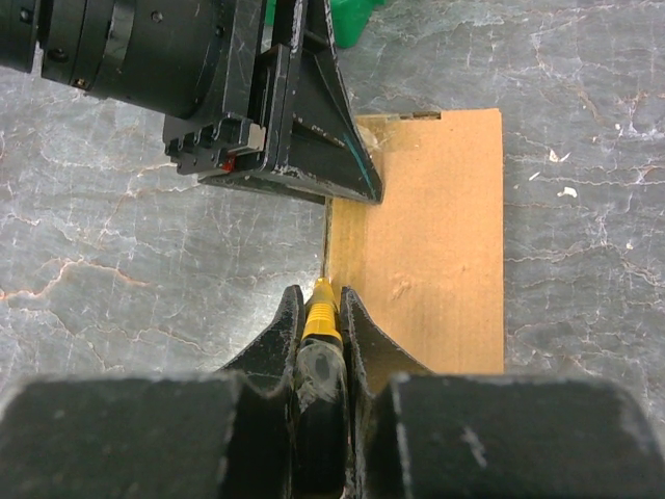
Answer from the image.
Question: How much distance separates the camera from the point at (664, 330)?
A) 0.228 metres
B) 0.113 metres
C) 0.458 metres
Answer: A)

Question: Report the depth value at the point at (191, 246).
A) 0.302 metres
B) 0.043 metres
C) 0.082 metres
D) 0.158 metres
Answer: A)

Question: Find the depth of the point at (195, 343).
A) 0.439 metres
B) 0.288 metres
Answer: B)

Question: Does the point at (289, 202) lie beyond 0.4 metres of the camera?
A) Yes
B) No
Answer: B)

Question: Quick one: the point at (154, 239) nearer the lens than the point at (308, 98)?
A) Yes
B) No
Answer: B)

